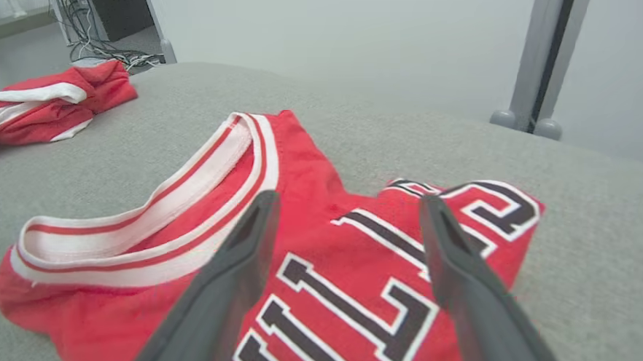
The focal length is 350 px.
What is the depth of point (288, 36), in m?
0.759
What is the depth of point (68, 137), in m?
0.347
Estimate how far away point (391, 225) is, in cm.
14.3
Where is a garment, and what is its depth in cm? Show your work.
Pixel: (44, 108)
Edges: (19, 83), (33, 142)
Size in the image = sqrt((33 - 19)**2 + (142 - 83)**2) = 61 px
Actual size ~ 6.1 cm
Depth = focal length * actual size / size in the image = 350 * 6.1 / 61 = 35.0 cm
